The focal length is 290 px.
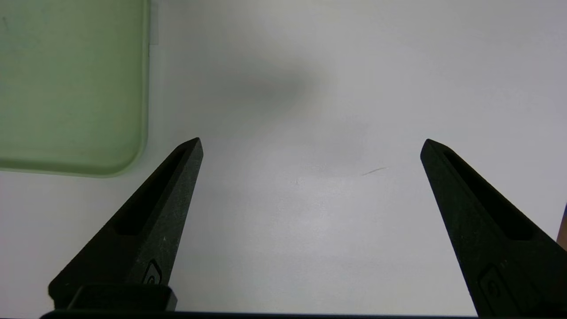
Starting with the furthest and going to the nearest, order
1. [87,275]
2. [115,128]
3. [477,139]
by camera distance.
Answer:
1. [477,139]
2. [115,128]
3. [87,275]

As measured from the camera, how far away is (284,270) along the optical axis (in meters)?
0.272

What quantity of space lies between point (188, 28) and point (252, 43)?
0.052 meters

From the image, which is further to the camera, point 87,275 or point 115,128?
point 115,128

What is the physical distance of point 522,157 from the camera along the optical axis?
27.1cm

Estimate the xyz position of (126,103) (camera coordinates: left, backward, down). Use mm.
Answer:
(131, -235, -48)

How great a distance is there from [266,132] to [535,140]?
253 millimetres

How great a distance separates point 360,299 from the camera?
28.3cm

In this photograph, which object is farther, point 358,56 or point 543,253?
point 358,56

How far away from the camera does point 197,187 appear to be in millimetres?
253

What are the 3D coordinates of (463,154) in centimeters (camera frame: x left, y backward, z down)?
(-16.6, -26.6, -0.6)

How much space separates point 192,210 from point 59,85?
0.481 ft

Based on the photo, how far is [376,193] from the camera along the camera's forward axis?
26.6cm

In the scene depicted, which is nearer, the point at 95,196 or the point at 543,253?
the point at 543,253

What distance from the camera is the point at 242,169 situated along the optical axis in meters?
0.253

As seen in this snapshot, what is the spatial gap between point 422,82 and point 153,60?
22.9 cm

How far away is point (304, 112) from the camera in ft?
0.815

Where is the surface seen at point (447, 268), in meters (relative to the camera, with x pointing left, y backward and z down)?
(-0.161, -0.284, 0.107)

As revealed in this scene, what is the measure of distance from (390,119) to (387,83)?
0.031m

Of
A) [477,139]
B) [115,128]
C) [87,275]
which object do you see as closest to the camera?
[87,275]

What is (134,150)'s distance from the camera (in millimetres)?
242

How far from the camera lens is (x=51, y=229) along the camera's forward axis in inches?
9.79
